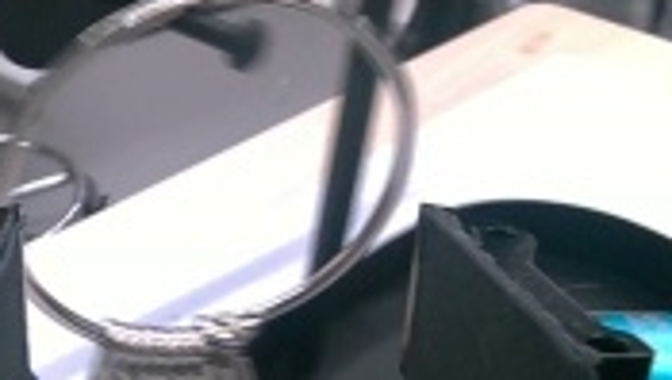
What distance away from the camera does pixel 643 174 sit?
0.481m

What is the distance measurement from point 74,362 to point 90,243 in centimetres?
9.3

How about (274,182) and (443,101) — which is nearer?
(274,182)

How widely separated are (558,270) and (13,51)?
294mm

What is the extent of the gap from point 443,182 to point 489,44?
20.2 cm

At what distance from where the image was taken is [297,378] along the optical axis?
1.071 ft

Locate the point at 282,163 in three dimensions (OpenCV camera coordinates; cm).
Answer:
(-3.2, -1.5, 47.4)

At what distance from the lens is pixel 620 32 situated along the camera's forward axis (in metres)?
0.668

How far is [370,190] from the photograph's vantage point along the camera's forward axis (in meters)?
0.443

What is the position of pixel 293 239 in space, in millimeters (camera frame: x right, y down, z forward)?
(-22, 25, 413)

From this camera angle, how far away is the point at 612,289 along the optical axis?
388 mm

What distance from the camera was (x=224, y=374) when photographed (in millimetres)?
198

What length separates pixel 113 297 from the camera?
363 millimetres

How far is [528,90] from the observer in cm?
54.6

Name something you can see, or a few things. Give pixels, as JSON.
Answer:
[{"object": "key ring", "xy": [216, 166]}]

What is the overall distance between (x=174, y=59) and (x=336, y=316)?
1.642 meters

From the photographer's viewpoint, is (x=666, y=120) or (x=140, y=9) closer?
(x=140, y=9)
